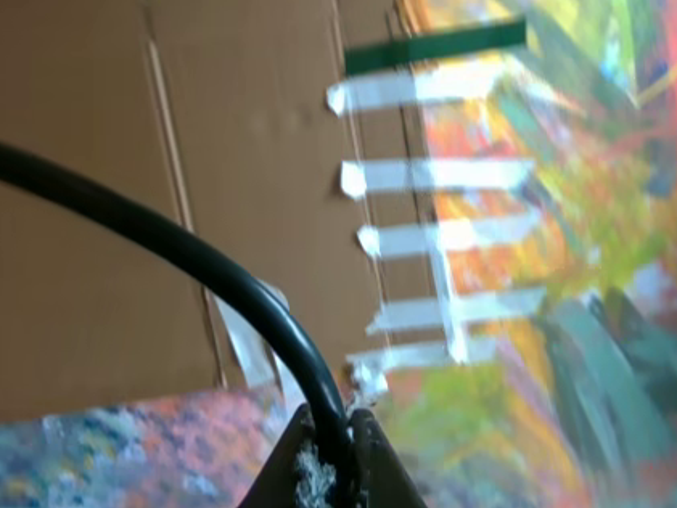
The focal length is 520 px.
**Pixel [650, 203] is less than 40 cm from camera, true?**
no

**How far apart, point to point, are pixel [335, 204] and pixel [629, 410]? In cm, please. Digits only.**
66.9

**What's the distance from my viewpoint to pixel [486, 204]? In cm, please. Digits only.**
92.3

**Distance of pixel [629, 410] from the lens? In cm, please. Digits only.**
96.8

**Guess how far pixel [41, 63] is from the lens. In cm, please. Digits only.**
85.3

**Estimate how far from the lens pixel [335, 204] is. In cm, please. Digits only.**
91.1

**Estimate how far from the lens pixel [330, 0] is. In cm, please. Digits only.**
84.6

**What's the depth of pixel [102, 143] in this frame? In cm, please. Digits only.**
87.7

